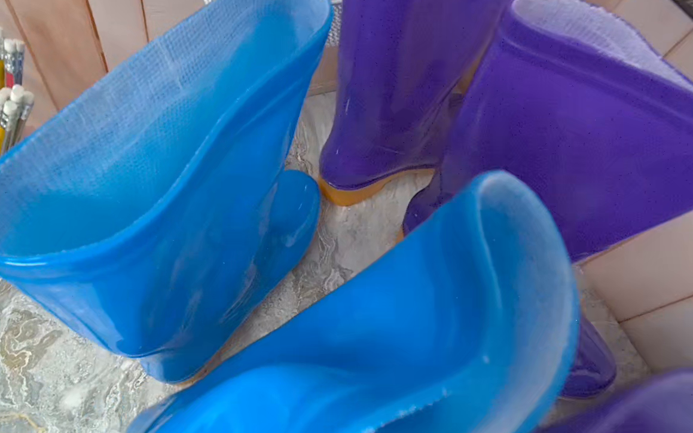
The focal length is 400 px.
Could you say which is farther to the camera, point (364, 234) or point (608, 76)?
point (364, 234)

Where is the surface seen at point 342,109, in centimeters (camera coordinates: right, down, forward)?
(-0.7, -9.0, 38.3)

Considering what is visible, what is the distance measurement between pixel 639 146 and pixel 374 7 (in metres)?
0.17

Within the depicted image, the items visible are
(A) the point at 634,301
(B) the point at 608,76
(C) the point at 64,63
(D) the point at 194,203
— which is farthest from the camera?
(A) the point at 634,301

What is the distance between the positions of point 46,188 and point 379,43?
235 mm

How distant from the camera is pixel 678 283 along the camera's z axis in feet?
1.55

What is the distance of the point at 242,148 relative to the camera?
0.18 metres

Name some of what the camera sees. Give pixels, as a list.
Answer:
- bright blue boot [303, 379]

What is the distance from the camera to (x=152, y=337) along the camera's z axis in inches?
7.26

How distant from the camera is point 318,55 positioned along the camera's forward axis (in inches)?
7.56

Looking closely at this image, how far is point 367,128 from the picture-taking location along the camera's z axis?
1.226ft

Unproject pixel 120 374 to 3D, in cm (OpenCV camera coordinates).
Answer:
(-20.1, 13.1, 32.2)

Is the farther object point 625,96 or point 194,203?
point 625,96

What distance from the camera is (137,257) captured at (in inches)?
5.69

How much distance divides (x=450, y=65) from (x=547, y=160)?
0.315 feet

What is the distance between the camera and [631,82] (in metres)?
0.23

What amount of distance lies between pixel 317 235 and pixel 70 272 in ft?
1.06

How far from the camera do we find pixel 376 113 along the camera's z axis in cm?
35.6
